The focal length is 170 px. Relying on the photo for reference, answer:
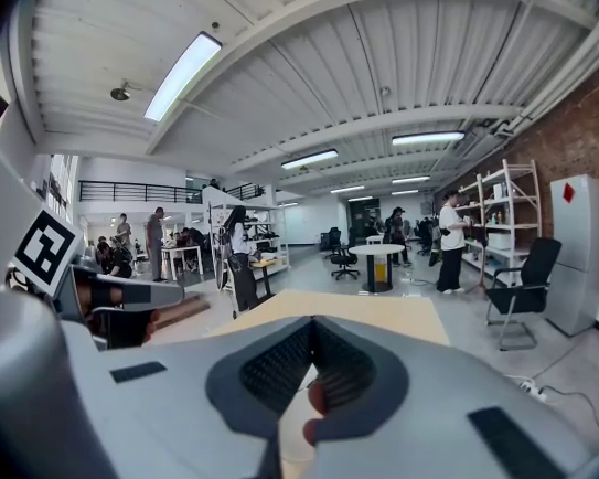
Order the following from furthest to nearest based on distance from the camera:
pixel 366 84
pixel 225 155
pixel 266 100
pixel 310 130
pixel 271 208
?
1. pixel 271 208
2. pixel 225 155
3. pixel 310 130
4. pixel 266 100
5. pixel 366 84

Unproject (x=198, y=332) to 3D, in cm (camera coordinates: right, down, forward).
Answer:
(-133.7, 121.8, 188.9)

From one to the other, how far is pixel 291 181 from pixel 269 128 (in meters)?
2.47

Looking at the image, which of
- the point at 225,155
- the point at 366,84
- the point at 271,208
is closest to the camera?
the point at 366,84

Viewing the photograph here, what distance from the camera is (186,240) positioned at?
403.3 cm

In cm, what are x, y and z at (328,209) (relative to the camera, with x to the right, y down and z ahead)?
(96.8, -103.0, 553.1)

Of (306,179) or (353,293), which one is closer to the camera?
(353,293)

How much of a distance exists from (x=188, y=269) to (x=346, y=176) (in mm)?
5565

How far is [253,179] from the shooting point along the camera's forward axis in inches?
167.15

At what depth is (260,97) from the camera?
1.64 metres

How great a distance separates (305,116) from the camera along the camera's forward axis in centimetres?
209.0

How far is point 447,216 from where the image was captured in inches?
71.60

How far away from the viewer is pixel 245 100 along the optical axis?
1658mm

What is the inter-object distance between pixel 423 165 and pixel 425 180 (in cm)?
70.2

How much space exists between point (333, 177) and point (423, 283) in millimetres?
3761

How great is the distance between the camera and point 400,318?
0.68 m

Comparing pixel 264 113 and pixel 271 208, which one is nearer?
pixel 264 113

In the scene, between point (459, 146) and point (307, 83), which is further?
point (459, 146)

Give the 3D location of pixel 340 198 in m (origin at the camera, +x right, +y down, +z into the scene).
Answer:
(1.372, -1.400, 5.411)

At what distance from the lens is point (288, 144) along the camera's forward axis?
279.6 centimetres

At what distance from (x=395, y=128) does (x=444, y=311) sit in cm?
301.2

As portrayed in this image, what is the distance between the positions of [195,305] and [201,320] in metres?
0.42

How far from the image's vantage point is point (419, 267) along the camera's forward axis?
11.090ft
